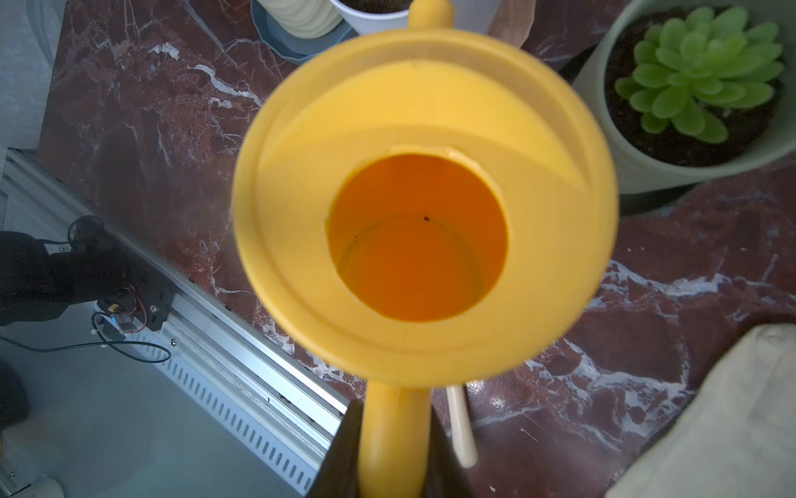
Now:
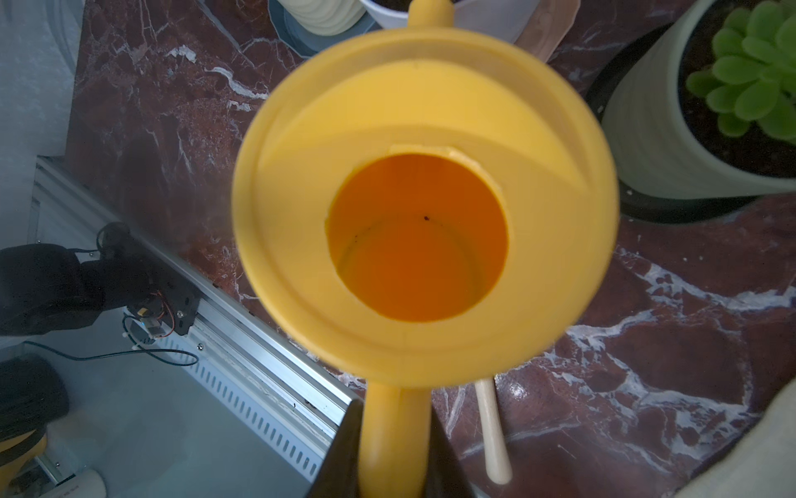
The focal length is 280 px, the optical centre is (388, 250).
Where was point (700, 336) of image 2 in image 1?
[644, 320]
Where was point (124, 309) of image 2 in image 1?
[94, 304]
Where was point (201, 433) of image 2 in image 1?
[171, 433]
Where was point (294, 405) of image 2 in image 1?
[268, 399]
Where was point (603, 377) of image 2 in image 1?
[561, 361]
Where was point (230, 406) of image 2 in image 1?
[203, 403]
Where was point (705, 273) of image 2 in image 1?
[646, 262]
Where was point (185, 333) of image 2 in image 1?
[158, 328]
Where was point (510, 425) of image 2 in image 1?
[477, 411]
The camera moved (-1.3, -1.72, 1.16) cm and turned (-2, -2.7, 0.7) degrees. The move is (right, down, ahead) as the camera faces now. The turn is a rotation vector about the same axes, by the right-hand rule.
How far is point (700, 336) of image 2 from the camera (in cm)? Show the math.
Match in image 1: (644, 320)
Lens distortion: small
Corrected for the turn = (644, 320) rotated by (2, 2.7, -0.7) degrees = (668, 309)
Disparity in x = 668 - 700 = -32 px
Pixels from centre = 668 - 388 = 280 px
Depth = (focal length * move right - pixels from centre * move ahead) / disparity = (280 * (-1.3) - 280 * 1.16) / (-32) = (-364 - 324.8) / (-32) = -688.8 / (-32) = 21.5 cm
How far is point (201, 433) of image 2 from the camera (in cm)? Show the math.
Match in image 1: (171, 433)
Lens distortion: small, but non-square pixels can throw off triangulation
Depth by eye: about 41.0 cm
